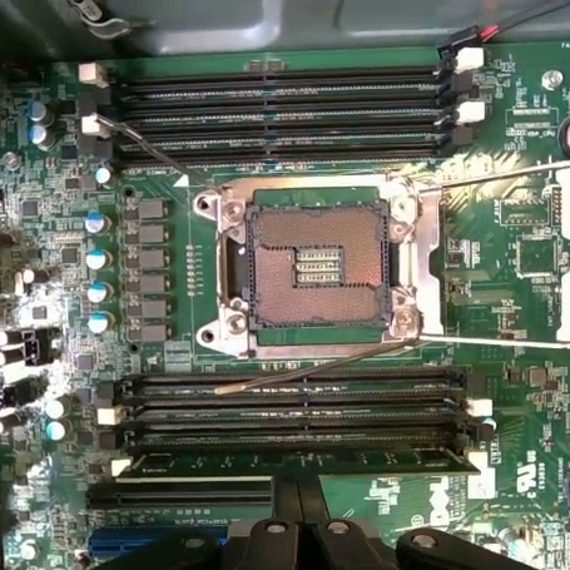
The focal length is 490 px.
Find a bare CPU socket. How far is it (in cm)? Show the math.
Position in the image: (317, 263)
Endpoints: (250, 267), (386, 264)
Size in the image = √((386 − 250)² + (267 − 264)²) = 136 px
Actual size ≈ 5.7 cm
Depth = focal length × actual size ÷ size in the image = 490 × 5.7 ÷ 136 = 20.5 cm
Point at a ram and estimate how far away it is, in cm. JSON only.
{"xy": [300, 462], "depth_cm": 19.3}
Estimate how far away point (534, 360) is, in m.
0.208
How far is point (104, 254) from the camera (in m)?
0.204
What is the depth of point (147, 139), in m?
0.207
